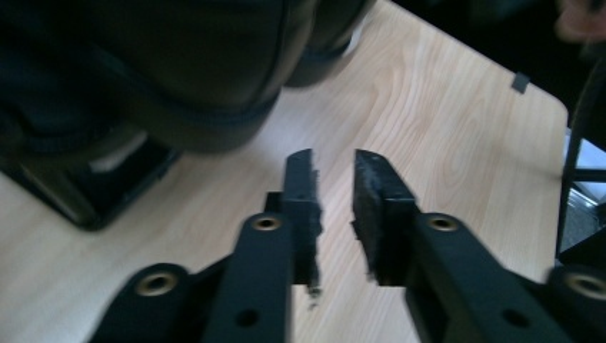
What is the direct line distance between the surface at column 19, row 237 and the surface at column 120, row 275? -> 7.4 centimetres
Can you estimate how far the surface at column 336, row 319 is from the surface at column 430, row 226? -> 19.3 centimetres
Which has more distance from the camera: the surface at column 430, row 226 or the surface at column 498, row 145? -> the surface at column 498, row 145
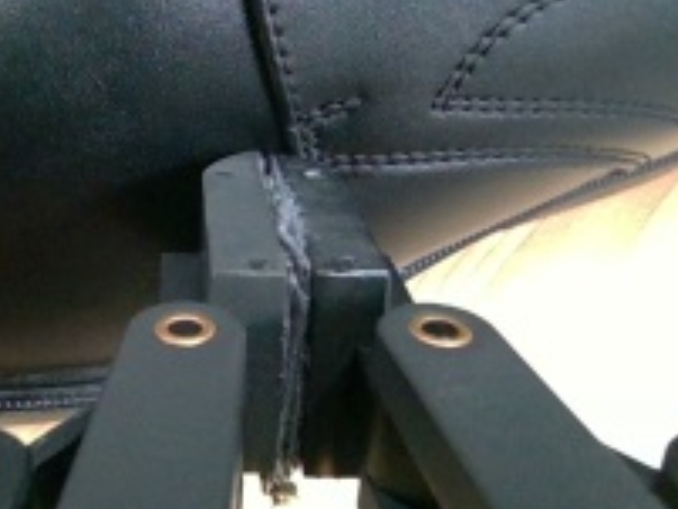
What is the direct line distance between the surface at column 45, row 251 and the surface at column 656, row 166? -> 12.9 centimetres
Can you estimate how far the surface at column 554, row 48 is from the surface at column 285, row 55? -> 4.2 centimetres
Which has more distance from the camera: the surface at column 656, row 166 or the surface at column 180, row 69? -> the surface at column 656, row 166
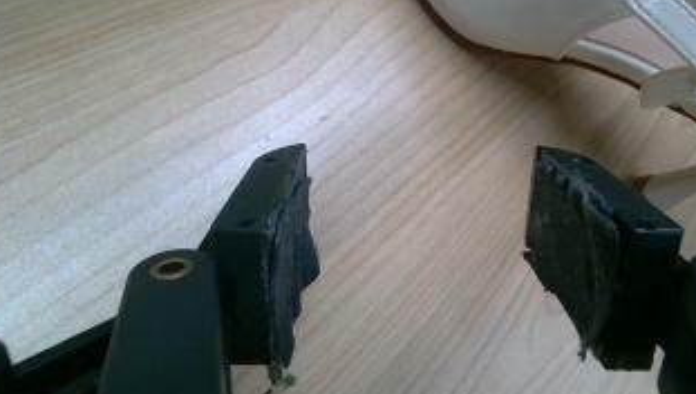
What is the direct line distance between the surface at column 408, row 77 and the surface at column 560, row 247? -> 9.5 centimetres
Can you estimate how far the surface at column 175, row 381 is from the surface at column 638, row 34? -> 16.0 centimetres
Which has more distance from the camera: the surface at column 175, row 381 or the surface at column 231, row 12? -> the surface at column 231, row 12
